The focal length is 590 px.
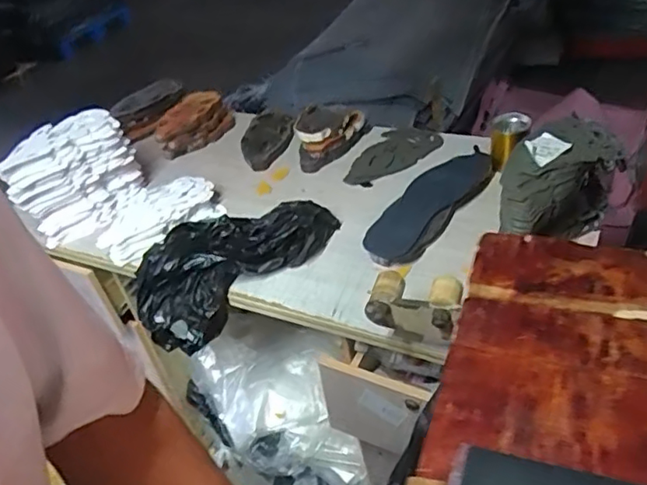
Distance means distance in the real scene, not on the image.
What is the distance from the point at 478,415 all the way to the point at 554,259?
0.240m

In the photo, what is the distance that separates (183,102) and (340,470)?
3.063 feet

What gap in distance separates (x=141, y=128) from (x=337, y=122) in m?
0.546

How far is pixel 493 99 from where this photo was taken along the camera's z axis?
227.3 cm

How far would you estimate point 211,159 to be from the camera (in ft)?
4.521

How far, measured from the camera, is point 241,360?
1.315 meters

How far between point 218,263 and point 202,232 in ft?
0.280

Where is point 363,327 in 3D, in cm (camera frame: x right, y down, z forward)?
(6.0, 12.7, 87.5)

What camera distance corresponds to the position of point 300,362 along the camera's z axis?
1.303m

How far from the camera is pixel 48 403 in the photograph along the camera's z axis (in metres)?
0.354

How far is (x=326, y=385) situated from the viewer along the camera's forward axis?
91.7 centimetres

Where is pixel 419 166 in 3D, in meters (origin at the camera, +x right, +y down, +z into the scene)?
(0.194, -0.153, 1.184)

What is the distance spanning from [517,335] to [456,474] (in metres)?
0.181

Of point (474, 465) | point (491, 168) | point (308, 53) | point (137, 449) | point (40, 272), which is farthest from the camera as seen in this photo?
point (308, 53)

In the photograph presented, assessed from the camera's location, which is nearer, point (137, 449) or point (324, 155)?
point (137, 449)

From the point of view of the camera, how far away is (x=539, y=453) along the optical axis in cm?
52.9

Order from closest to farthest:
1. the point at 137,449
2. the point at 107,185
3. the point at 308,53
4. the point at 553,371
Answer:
the point at 137,449 → the point at 553,371 → the point at 107,185 → the point at 308,53

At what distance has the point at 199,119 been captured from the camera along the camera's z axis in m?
1.420

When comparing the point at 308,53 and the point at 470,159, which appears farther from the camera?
the point at 308,53

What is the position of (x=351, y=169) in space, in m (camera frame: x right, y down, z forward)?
(0.059, -0.152, 1.228)

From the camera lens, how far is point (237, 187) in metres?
1.255

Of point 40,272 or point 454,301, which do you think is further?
point 454,301

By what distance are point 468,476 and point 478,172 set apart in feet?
2.277
